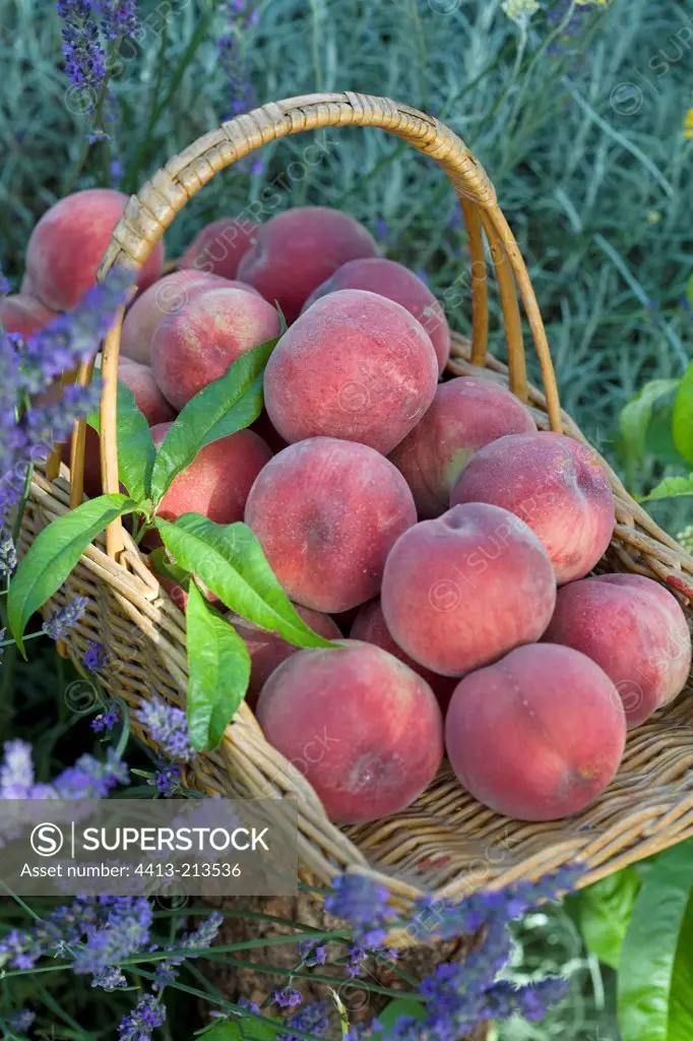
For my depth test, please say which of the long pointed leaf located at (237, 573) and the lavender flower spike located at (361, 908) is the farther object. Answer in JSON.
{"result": "long pointed leaf"}
